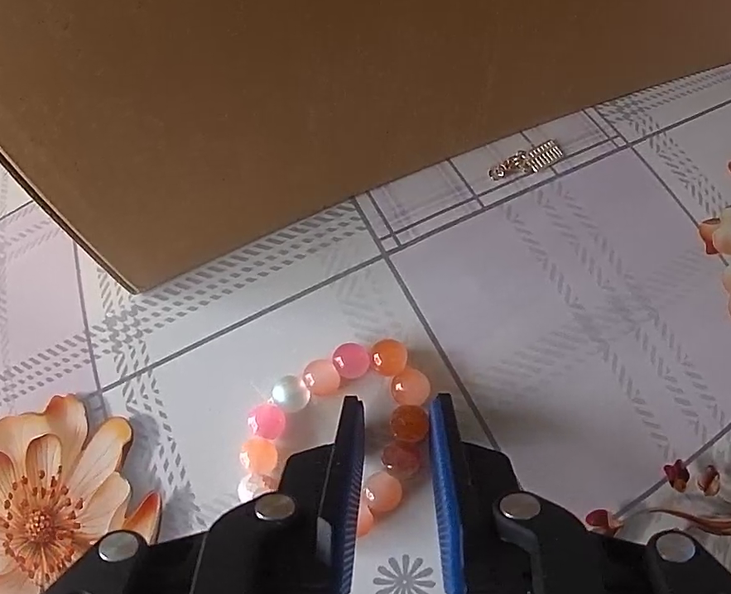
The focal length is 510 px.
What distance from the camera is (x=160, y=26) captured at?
3.26 inches

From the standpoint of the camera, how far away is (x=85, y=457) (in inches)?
5.26

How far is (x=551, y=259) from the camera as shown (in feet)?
0.482

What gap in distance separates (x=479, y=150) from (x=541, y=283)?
0.174ft

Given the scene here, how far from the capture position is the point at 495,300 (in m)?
0.143

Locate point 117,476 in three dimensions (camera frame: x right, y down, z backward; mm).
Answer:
(-74, 53, -131)

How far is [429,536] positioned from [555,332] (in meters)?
0.066

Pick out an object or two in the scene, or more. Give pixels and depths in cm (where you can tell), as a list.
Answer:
- worktop (560, 299): 14.1 cm
- bead bracelet (337, 423)

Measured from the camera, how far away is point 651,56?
153 mm

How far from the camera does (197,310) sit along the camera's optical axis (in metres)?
0.152

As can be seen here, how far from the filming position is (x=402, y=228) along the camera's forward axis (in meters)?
0.156

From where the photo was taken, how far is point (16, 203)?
183 mm

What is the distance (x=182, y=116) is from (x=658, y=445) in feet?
0.486

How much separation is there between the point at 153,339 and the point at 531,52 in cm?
14.4

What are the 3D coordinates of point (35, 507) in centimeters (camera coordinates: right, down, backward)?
(-10.6, 6.7, -12.6)

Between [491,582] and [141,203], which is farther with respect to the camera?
[141,203]

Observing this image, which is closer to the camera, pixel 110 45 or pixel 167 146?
pixel 110 45

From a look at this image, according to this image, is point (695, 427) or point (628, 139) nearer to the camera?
point (695, 427)
